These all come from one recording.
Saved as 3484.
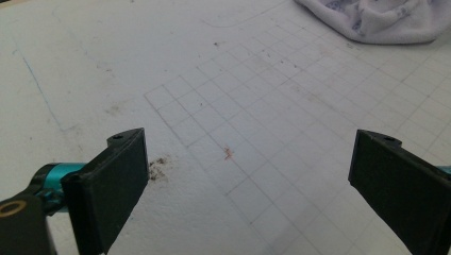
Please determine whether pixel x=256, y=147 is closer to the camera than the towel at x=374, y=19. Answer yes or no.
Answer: Yes.
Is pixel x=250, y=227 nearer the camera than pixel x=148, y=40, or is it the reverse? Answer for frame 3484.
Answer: pixel x=250, y=227
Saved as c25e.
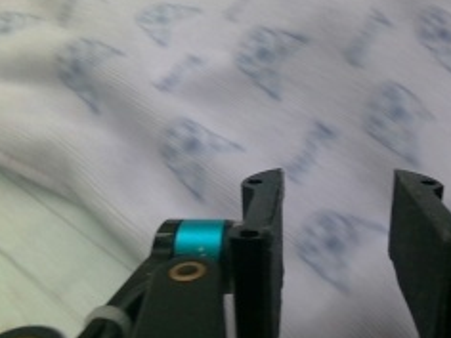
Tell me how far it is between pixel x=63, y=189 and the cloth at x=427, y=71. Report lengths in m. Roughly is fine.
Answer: 0.15
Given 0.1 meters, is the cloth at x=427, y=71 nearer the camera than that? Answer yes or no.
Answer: No.
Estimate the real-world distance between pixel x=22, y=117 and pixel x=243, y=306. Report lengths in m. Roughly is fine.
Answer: 0.15
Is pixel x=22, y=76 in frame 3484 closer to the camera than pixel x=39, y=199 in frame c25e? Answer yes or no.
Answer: No.
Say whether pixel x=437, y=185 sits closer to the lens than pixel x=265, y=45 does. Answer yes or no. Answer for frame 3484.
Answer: Yes.
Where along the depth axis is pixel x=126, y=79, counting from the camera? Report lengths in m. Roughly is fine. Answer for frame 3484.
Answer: 0.22
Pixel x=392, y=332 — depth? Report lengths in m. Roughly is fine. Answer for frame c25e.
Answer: 0.12
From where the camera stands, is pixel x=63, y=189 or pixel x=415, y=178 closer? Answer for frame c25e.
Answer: pixel x=415, y=178
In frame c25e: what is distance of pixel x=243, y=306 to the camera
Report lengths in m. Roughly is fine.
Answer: 0.08
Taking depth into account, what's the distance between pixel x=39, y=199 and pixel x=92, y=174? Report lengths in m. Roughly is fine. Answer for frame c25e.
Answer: 0.02
